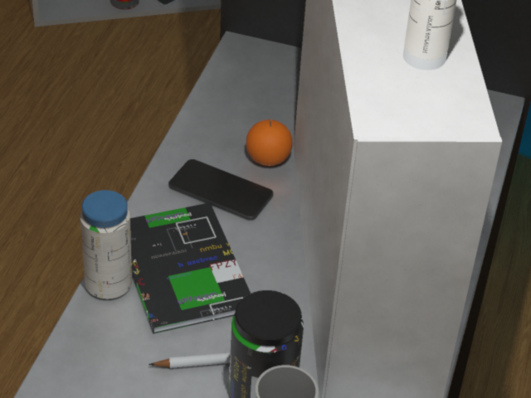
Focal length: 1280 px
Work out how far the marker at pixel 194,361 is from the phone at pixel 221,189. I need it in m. 0.34 m.
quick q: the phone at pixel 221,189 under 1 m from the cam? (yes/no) No.
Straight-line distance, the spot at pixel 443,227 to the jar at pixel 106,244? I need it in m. 0.48 m.
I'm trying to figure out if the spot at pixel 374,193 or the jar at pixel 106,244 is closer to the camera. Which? The spot at pixel 374,193.
